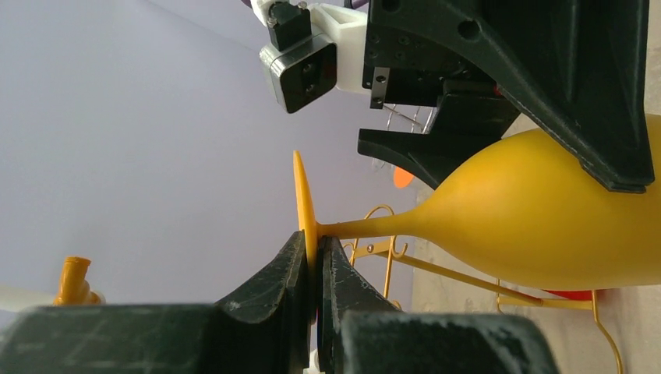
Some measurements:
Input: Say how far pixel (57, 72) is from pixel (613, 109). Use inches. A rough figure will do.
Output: It's about 36 inches.
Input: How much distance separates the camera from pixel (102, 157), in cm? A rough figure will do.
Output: Its depth is about 66 centimetres.
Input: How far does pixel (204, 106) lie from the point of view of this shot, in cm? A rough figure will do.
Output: Roughly 79 centimetres.
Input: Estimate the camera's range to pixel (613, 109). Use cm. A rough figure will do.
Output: About 12 centimetres from the camera.
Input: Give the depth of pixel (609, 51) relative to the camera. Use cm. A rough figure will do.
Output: 12 centimetres, roughly.
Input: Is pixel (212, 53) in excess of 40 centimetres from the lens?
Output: Yes
